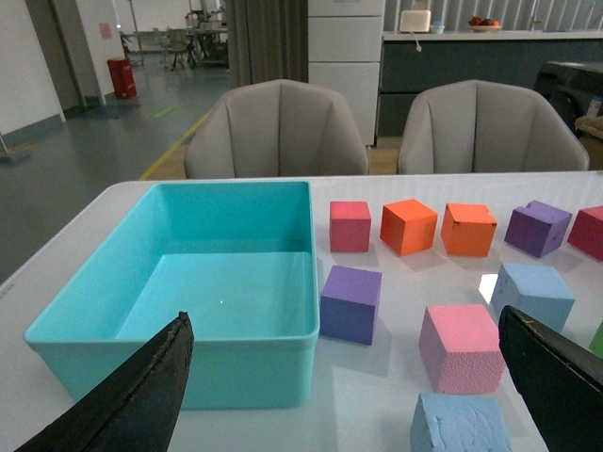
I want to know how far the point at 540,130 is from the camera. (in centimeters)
98.2 cm
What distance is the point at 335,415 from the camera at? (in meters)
0.346 m
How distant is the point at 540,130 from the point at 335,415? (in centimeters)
97.7 cm
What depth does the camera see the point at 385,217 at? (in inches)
22.9 in
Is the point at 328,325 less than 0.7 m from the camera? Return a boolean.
true
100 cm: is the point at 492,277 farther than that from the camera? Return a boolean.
false
